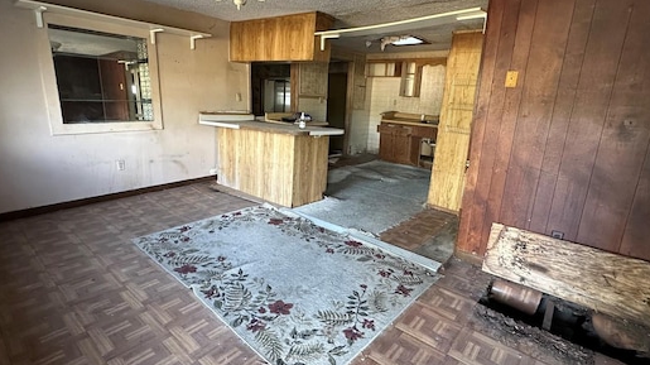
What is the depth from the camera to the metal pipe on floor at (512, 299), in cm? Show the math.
Edges: (489, 287), (539, 305)
Actual size parallel to the image plane ≈ 38.7 cm
Size in pixels = √((539 − 489)² + (305 − 287)²) = 53 px
Focal length ≈ 330 px
Distance from the camera = focal length × actual size ÷ size in pixels = 330 × 38.7 ÷ 53 = 241.0 cm
